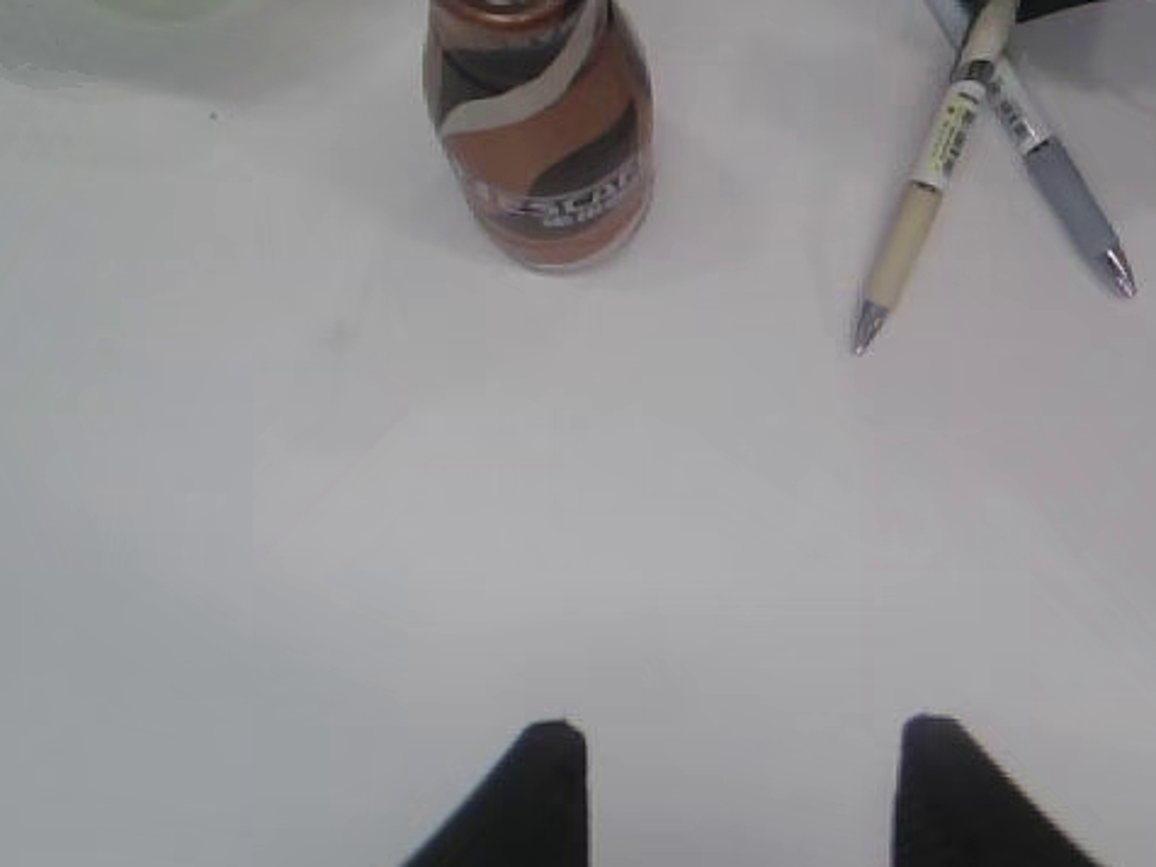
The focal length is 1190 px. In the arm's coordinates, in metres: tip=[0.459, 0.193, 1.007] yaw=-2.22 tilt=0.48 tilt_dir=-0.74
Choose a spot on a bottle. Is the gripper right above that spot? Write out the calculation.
Bottle: pixel (533, 69)
Spot straight below the gripper: (689, 685)
Gap right in the image ≈ -0.040 m
Gap up in the image ≈ 0.140 m
Image right, in the arm's axes = (cos(yaw), sin(yaw)) = (cos(-2.22), sin(-2.22)) = (-0.605, -0.797)
Image up, in the arm's axes = (-sin(yaw), cos(yaw)) = (0.797, -0.605)
Move = gap right × image right + gap up × image up = -0.040 × (-0.605, -0.797) + 0.140 × (0.797, -0.605) = (0.136, -0.053) m
Goal = tip + move = (0.459, 0.193) + (0.136, -0.053) = (0.595, 0.140) m
Length of the move = √(0.136² + (-0.053)²) = 0.146 m
Lined up (within 0.02 m)? 0.146 ≥ 0.02, so no
